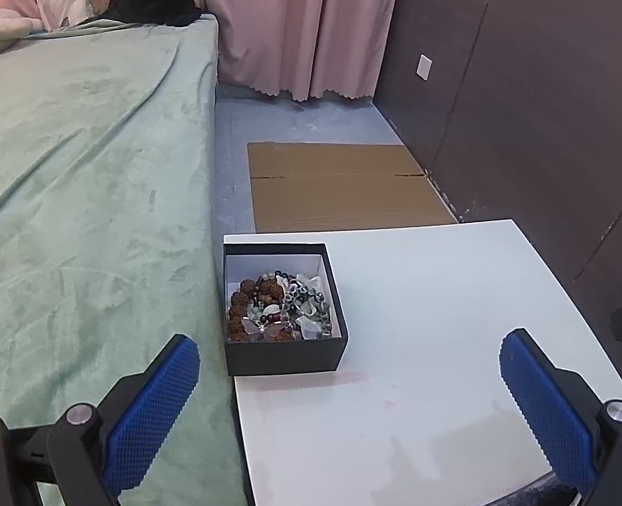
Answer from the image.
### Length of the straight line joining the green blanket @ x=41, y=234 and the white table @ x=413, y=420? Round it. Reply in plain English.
Straight-line distance, the green blanket @ x=41, y=234 to the white table @ x=413, y=420: 50 centimetres.

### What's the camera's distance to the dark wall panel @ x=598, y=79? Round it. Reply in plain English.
From the viewpoint of this photo, the dark wall panel @ x=598, y=79 is 62 centimetres away.

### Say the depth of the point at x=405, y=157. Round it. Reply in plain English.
The distance between the lens and the point at x=405, y=157 is 154 centimetres.

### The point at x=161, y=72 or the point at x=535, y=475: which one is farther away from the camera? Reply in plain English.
Comparing how far the point at x=161, y=72 and the point at x=535, y=475 are from the camera, the farther is the point at x=161, y=72.

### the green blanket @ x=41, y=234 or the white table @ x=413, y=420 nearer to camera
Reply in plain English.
Of the two, the green blanket @ x=41, y=234 and the white table @ x=413, y=420, the one nearest the camera is the white table.

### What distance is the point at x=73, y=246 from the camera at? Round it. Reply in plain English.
From the viewpoint of this photo, the point at x=73, y=246 is 42 centimetres away.

